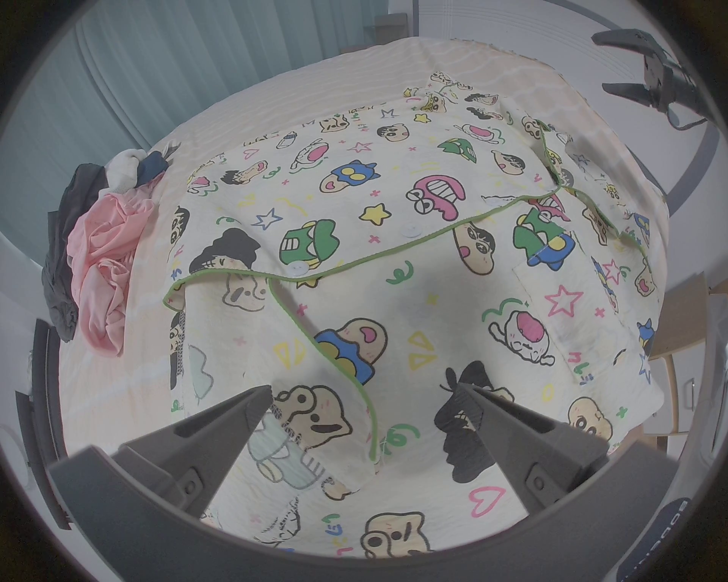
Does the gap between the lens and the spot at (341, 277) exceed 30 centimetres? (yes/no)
No.
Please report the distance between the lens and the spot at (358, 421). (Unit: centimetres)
Approx. 9.3 centimetres.
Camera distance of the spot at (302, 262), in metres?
Approx. 0.134 metres.
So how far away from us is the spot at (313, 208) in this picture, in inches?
Approx. 6.1 inches.
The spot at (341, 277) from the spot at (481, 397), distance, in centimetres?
Approx. 10.2 centimetres.
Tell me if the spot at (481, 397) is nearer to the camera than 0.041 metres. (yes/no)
No.
